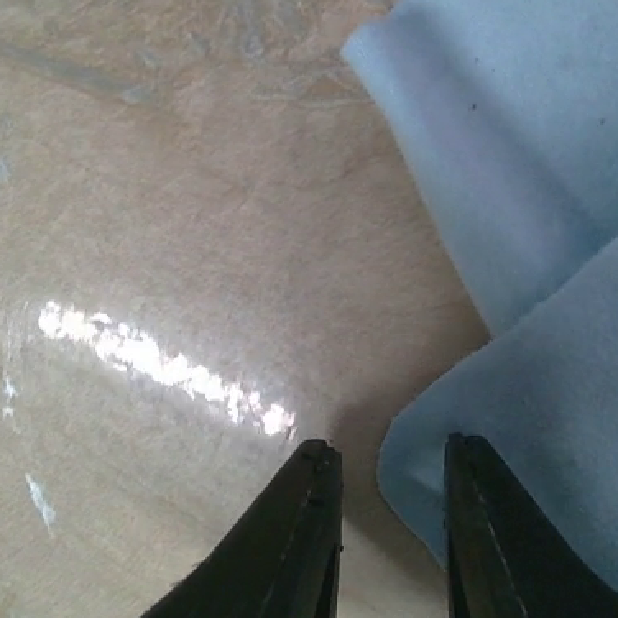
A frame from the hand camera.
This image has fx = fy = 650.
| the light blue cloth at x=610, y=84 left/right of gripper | right |
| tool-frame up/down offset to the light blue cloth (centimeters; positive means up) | 5 |
